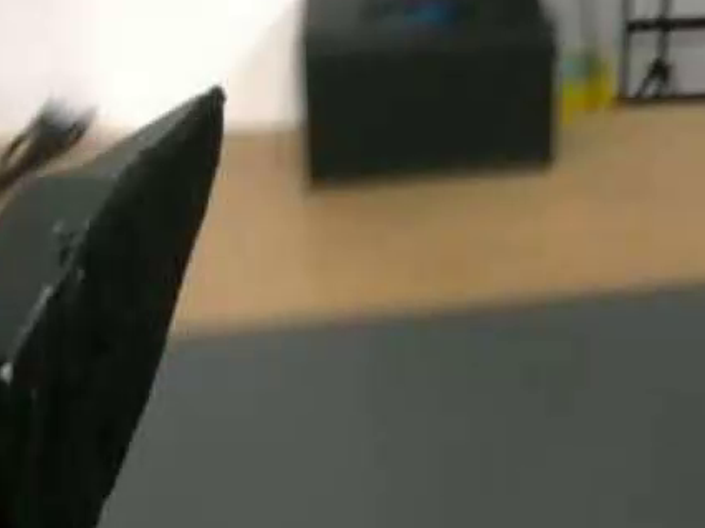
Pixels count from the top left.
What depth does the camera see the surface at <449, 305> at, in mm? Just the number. 503
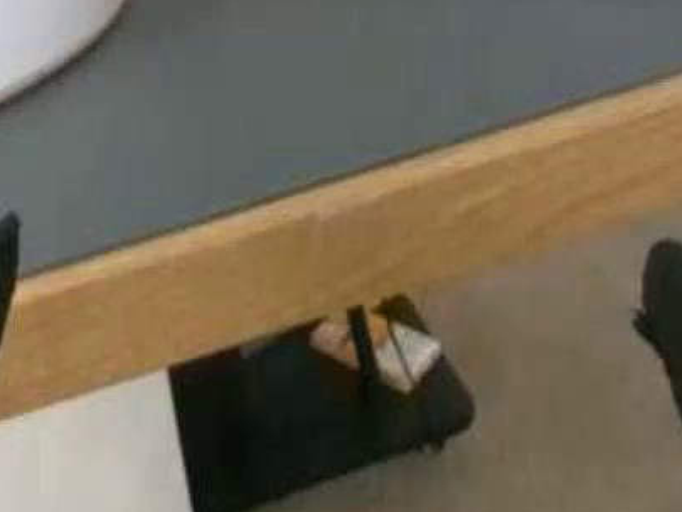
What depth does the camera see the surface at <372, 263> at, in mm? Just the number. 213
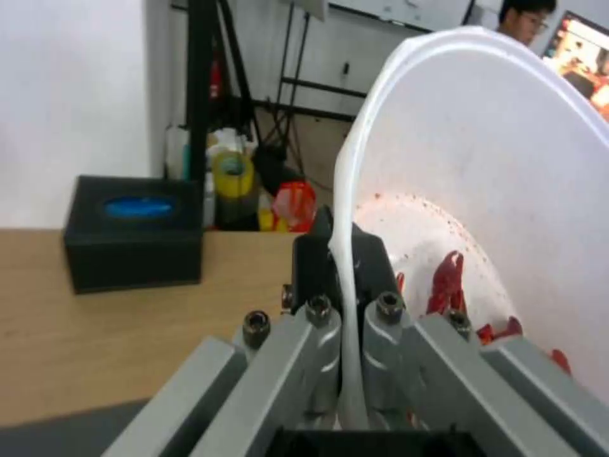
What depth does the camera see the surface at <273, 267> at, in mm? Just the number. 658
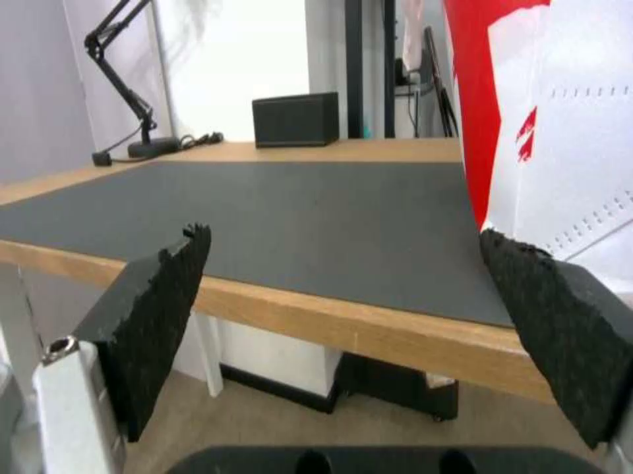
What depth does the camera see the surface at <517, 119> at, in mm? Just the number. 198
